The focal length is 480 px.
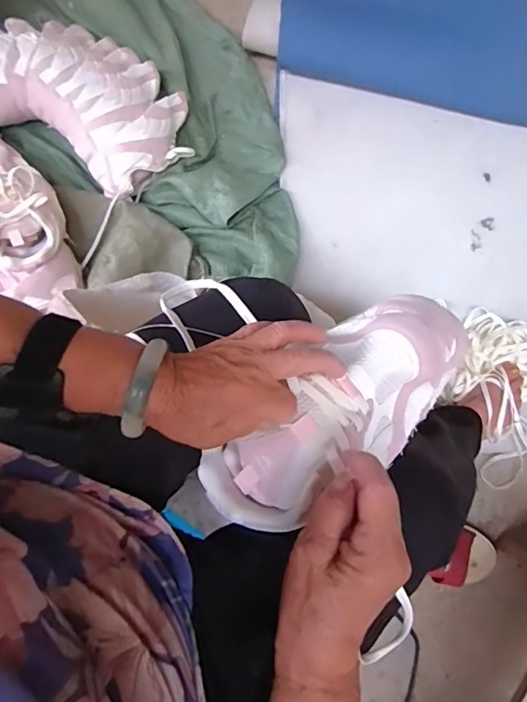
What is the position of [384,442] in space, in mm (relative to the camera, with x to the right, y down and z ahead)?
(99, 72, 383)

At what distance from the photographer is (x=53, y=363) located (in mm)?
305

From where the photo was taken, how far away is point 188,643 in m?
0.37

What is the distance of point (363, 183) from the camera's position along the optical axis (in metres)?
0.86

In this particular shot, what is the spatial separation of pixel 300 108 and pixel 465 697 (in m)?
1.02

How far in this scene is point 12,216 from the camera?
742mm

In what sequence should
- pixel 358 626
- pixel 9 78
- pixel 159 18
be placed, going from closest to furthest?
pixel 358 626, pixel 9 78, pixel 159 18

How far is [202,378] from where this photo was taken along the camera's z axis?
0.33 m

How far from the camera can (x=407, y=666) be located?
76.0cm

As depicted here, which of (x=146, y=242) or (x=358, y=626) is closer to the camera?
(x=358, y=626)

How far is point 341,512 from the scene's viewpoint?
29.4 cm

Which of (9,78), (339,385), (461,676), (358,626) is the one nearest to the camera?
(358,626)

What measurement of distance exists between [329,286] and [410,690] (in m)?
0.66

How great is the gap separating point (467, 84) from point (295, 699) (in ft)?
3.20

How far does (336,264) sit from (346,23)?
1.524 ft

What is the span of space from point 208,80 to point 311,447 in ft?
2.58

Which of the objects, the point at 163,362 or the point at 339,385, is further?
the point at 339,385

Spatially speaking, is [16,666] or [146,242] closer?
[16,666]

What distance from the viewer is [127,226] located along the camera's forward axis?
2.589ft

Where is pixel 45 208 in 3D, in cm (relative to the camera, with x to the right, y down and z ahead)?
(-32.5, -22.1, 76.1)

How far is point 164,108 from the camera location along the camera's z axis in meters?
0.81

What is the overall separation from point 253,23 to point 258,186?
1.002 ft

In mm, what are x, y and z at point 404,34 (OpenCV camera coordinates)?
(269, -606, 836)
